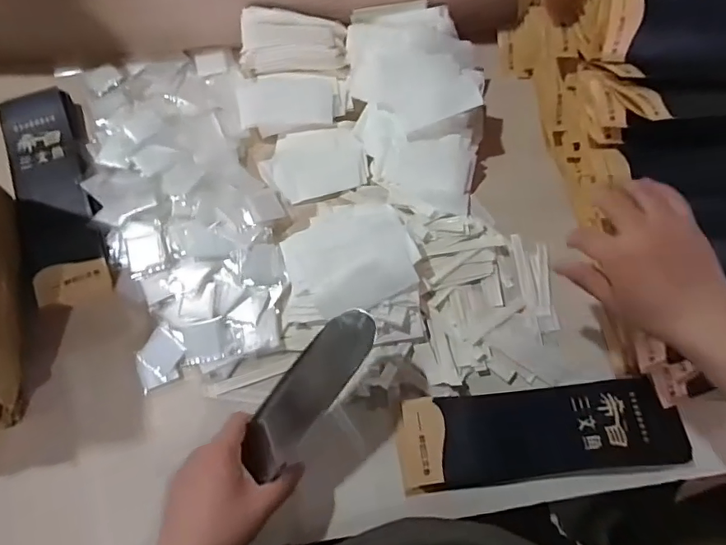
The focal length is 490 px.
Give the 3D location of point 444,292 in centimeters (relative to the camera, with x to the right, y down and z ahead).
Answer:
(9.2, 2.3, 56.1)

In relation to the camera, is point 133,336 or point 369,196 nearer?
point 133,336

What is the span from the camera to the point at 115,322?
529mm

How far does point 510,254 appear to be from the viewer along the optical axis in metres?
0.586

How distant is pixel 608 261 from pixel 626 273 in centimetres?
1.7

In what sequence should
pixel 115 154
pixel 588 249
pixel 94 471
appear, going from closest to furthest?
1. pixel 588 249
2. pixel 94 471
3. pixel 115 154

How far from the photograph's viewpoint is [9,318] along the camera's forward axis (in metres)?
0.484

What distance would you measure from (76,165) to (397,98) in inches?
15.18

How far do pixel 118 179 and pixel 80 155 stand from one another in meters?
0.057

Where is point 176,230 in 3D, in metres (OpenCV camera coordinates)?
(-0.206, -0.046, 0.540)

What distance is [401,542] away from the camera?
1.501ft

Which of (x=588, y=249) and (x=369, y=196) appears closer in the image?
(x=588, y=249)

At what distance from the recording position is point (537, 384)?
0.535 metres

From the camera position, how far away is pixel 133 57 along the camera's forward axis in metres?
0.654

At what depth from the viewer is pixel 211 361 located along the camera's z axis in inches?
20.62

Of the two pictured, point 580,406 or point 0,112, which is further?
point 0,112

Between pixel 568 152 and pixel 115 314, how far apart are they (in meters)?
0.549

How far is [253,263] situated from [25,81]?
0.397m

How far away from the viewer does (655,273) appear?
0.382 meters

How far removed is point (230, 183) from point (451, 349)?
31.3 centimetres

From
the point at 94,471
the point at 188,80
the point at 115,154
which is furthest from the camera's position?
the point at 188,80

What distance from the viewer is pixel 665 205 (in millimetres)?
397

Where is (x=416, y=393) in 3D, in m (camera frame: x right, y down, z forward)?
(0.057, 0.128, 0.529)
